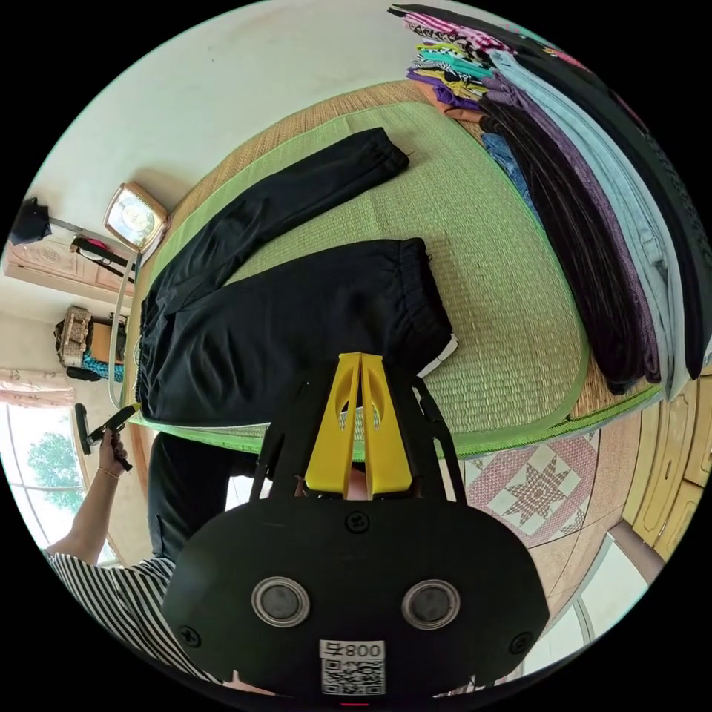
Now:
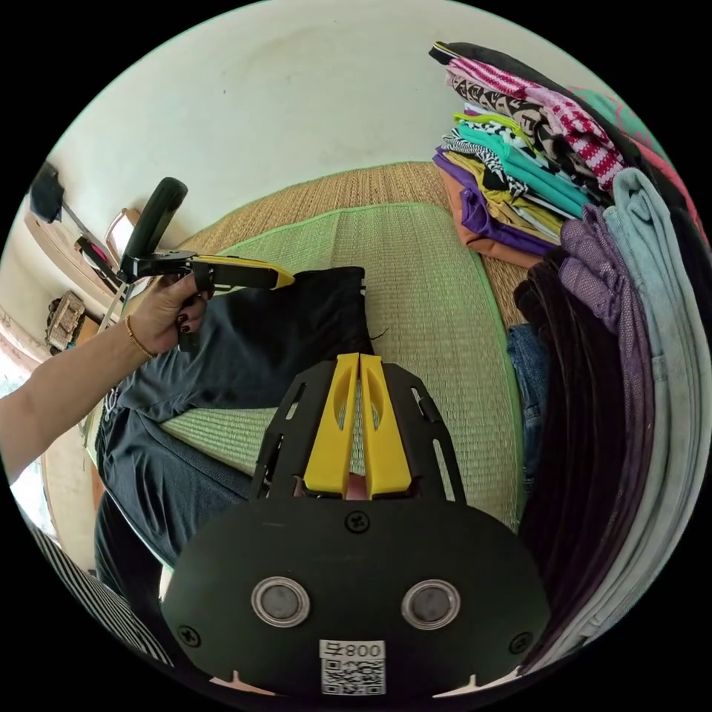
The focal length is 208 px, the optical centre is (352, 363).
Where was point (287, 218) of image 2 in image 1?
[297, 132]
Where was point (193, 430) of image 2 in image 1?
[257, 268]
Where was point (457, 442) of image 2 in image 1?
[476, 192]
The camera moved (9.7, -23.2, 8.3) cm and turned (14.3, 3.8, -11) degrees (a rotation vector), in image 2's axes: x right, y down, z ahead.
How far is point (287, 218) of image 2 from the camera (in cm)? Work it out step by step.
In image 1: (297, 132)
Lens distortion: too large to triangulate
Depth by eye: about 43.8 cm
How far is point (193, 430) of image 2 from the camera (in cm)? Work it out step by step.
In image 1: (257, 268)
Lens distortion: too large to triangulate
Depth by eye: about 27.7 cm
